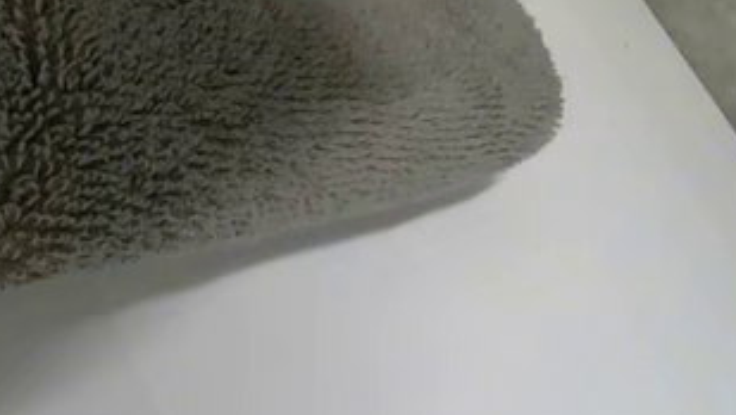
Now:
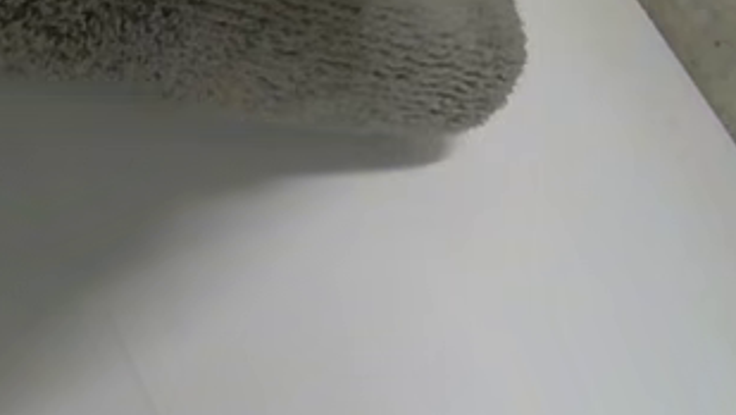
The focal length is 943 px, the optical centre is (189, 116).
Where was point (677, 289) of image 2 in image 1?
[627, 200]
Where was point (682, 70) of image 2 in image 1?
out of view
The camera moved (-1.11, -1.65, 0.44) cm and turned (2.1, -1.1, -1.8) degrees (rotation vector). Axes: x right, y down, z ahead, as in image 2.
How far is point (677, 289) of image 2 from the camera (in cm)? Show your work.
Match in image 1: (627, 200)
Lens distortion: small
Corrected for the turn = (627, 200) rotated by (-2.1, 1.1, 1.8) degrees = (648, 250)
Shift in y = 250 - 289 = -39 px
Pixels from centre = 250 - 116 = 134 px
Depth = (focal length * move down - pixels from centre * move ahead) / shift = (943 * (-1.65) - 134 * 0.44) / (-39) = (-1555.95 - 58.96) / (-39) = -1614.91 / (-39) = 41.4 cm
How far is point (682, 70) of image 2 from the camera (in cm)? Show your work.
Match in image 1: out of view, so can't triangulate
Depth ≈ 59.0 cm
